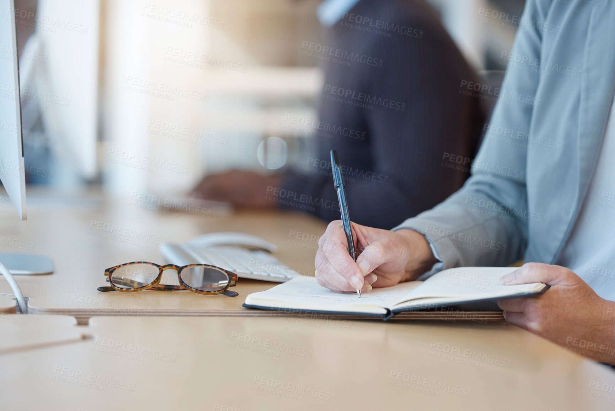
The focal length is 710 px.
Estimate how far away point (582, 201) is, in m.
0.77
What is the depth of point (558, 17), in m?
0.81
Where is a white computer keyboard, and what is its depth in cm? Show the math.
Pixel: (230, 260)
Edges: (160, 247), (297, 273)
Size in pixels = √((297 - 160)² + (273 - 247)²) = 139 px
True size ≈ 16.0 cm
Depth = focal length × true size / size in pixels = 710 × 16.0 / 139 = 81.7 cm
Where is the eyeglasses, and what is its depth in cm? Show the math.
Pixel: (185, 276)
Edges: (105, 275), (237, 280)
Size in pixels = √((237 - 105)² + (280 - 275)²) = 132 px
True size ≈ 12.4 cm
Depth = focal length × true size / size in pixels = 710 × 12.4 / 132 = 66.7 cm
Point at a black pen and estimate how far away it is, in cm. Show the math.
Pixel: (343, 205)
Edges: (332, 149), (360, 296)
Size in pixels = √((360 - 332)² + (296 - 149)²) = 150 px
True size ≈ 14.1 cm
Depth = focal length × true size / size in pixels = 710 × 14.1 / 150 = 66.7 cm
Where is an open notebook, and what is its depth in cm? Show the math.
Pixel: (396, 296)
Edges: (246, 304), (544, 284)
Size in pixels = √((544 - 246)² + (304 - 284)²) = 299 px
True size ≈ 25.6 cm
Depth = focal length × true size / size in pixels = 710 × 25.6 / 299 = 60.8 cm
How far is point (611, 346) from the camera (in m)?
0.60
